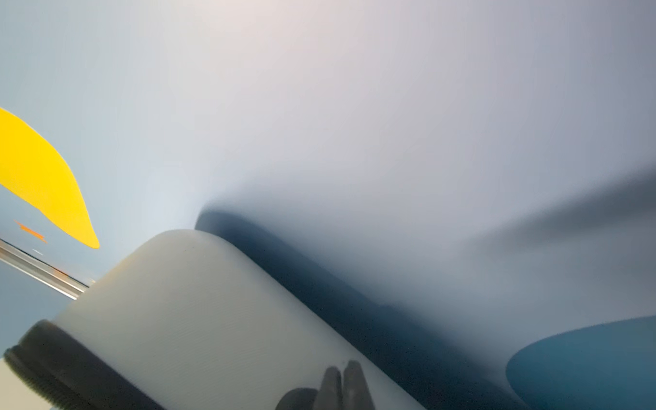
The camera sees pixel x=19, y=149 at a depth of 26.7 centimetres.
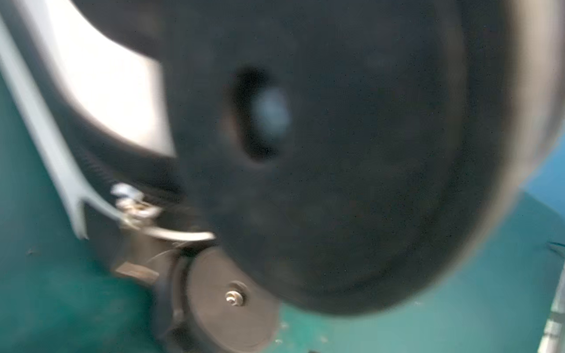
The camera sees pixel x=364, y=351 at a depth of 22.1 centimetres.
